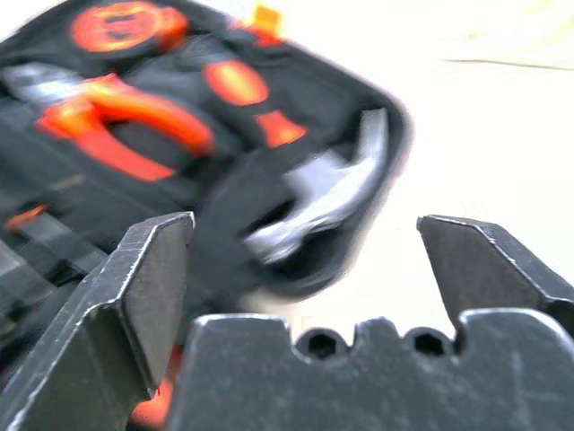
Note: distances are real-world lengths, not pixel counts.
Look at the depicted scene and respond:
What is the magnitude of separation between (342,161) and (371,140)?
21mm

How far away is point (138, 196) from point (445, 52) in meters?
0.245

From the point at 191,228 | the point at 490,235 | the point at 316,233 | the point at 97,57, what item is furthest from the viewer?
the point at 97,57

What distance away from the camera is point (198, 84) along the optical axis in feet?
0.652

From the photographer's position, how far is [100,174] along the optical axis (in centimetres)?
16.9

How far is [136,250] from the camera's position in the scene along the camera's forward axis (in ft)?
0.228

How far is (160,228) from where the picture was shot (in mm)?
79

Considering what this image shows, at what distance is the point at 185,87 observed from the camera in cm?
19.9

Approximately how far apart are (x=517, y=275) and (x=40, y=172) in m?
0.195

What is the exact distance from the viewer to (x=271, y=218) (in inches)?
6.77

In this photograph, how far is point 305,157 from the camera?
0.618 feet

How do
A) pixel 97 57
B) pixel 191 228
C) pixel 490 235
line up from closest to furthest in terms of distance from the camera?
pixel 490 235 < pixel 191 228 < pixel 97 57

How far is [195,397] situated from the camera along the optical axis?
0.139ft

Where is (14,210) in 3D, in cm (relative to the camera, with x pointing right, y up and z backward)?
(-12.8, 0.2, -16.5)

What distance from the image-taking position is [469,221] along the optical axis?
84 millimetres

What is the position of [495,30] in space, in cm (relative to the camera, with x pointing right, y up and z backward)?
(16.4, 14.3, -27.0)

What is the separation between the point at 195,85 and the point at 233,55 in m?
0.035

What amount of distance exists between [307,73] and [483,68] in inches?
5.80

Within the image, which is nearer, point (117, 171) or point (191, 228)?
point (191, 228)

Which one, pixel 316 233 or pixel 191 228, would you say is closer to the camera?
pixel 191 228

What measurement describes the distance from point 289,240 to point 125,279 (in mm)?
108

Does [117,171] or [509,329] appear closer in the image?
[509,329]

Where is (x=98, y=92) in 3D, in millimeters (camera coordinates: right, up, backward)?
(-99, 65, -185)
